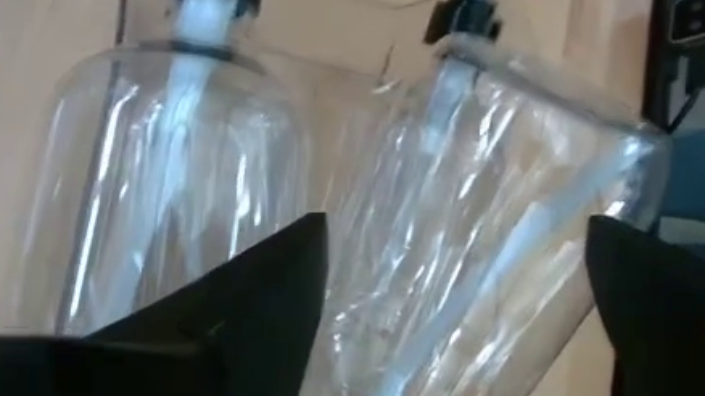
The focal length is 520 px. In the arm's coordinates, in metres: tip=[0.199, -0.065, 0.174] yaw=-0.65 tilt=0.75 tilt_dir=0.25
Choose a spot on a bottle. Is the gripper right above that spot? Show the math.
Bottle: at (173, 182)
Going straight down, the gripper lands at: (234, 251)
Offset right in the image ≈ -0.045 m
Offset up in the image ≈ 0.019 m
Image right, in the arm's axes = (cos(yaw), sin(yaw)) = (cos(-0.65), sin(-0.65)) = (0.796, -0.605)
Image up, in the arm's axes = (-sin(yaw), cos(yaw)) = (0.605, 0.796)
Move = offset right × image right + offset up × image up = -0.045 × (0.796, -0.605) + 0.019 × (0.605, 0.796) = (-0.024, 0.042) m
Goal = tip + move = (0.199, -0.065) + (-0.024, 0.042) = (0.175, -0.023) m
Distance to move = √((-0.024)² + 0.042²) = 0.048 m
Lined up (within 0.02 m)? 0.048 ≥ 0.02, so no
